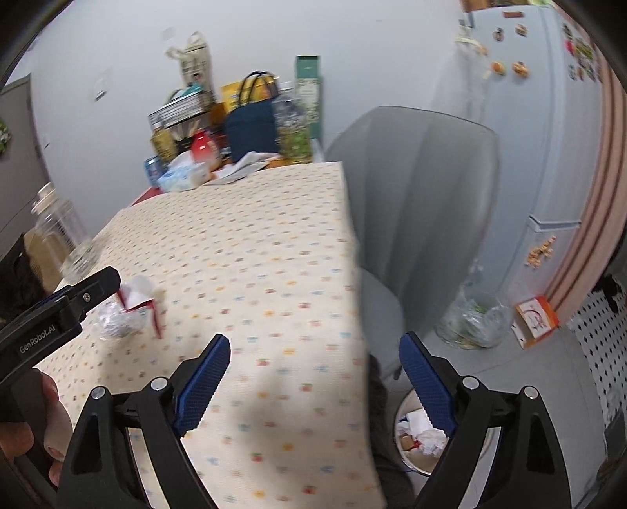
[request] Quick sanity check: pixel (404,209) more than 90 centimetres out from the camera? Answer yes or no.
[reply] No.
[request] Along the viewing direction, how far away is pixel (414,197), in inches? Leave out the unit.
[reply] 19.6
